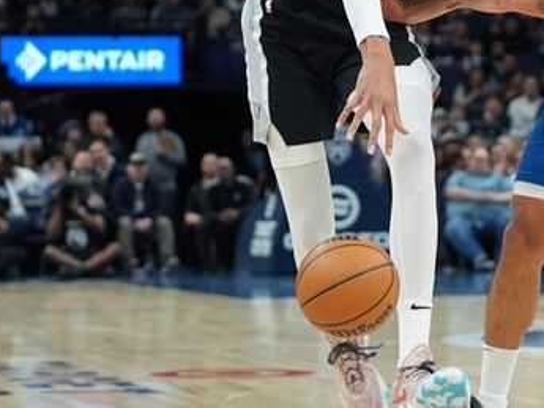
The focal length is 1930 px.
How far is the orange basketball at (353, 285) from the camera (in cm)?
543.8
